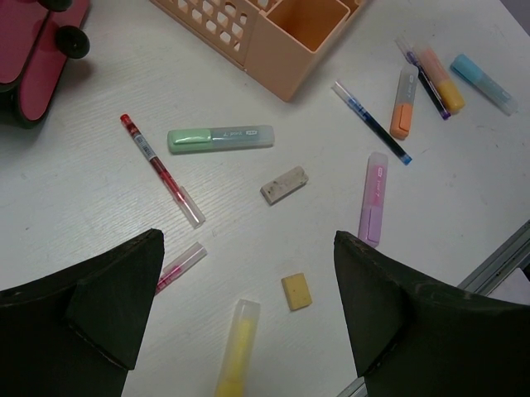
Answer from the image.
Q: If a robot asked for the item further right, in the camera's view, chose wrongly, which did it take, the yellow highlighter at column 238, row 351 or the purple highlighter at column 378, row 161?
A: The yellow highlighter
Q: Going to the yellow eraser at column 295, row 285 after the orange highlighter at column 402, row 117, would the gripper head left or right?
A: Left
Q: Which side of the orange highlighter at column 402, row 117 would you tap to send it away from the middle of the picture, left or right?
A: Left
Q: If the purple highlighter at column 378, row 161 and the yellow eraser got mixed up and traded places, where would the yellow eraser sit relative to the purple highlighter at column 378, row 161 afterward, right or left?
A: Right
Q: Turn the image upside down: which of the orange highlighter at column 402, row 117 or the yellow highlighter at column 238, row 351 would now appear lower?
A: The orange highlighter
